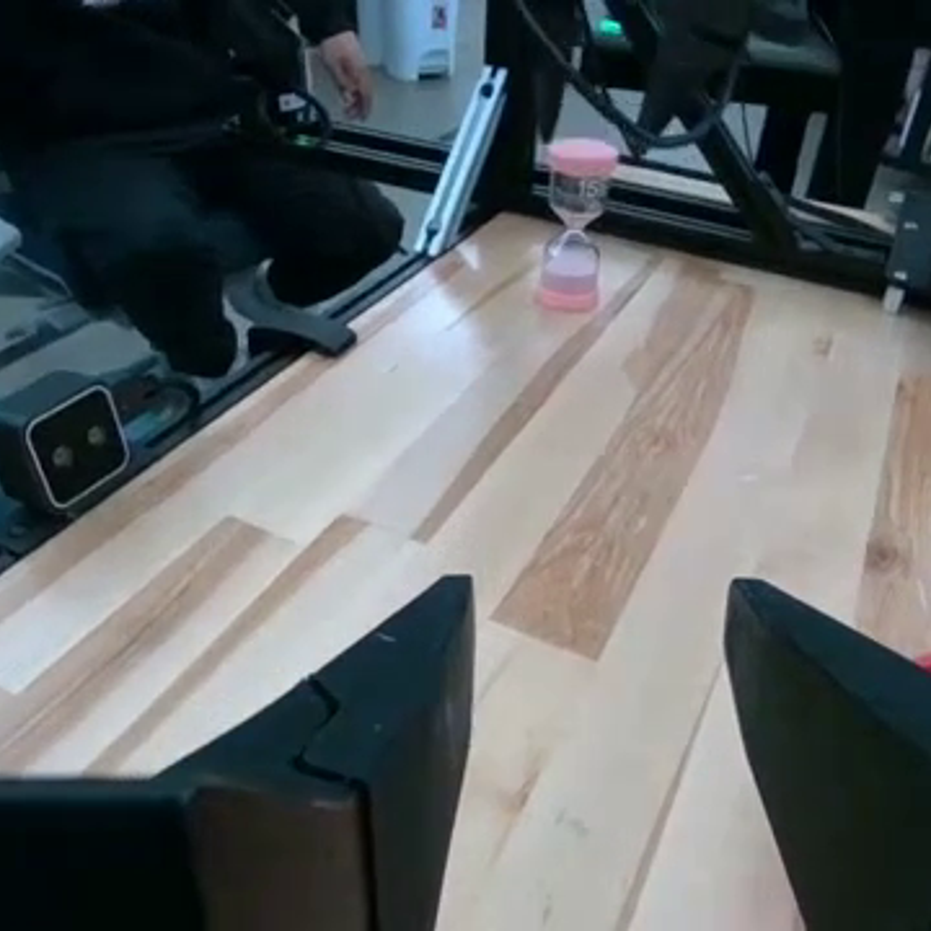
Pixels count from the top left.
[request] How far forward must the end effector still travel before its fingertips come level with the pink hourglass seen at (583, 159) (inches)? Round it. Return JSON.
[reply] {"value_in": 17}
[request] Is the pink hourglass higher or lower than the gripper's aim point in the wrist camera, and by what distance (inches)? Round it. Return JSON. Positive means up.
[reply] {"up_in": 2}
